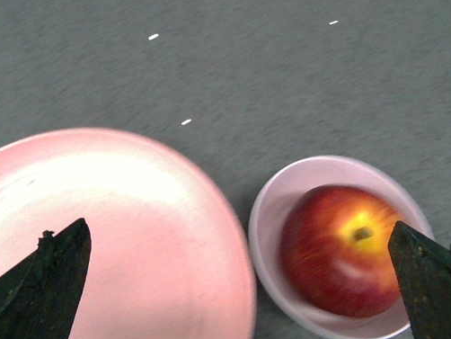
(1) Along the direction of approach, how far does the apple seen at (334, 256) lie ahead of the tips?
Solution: About 6.7cm along the axis.
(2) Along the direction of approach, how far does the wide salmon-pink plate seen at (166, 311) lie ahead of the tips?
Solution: About 7.5cm along the axis.
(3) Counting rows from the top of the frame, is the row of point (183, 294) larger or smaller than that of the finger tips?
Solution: The row number is larger for point (183, 294).
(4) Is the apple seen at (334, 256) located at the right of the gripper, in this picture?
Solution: Yes.
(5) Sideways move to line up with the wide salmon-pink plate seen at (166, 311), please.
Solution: Something like 3.4cm to the left.
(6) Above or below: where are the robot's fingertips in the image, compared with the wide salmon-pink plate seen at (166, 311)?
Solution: The robot's fingertips appear above the wide salmon-pink plate seen at (166, 311) in the image.
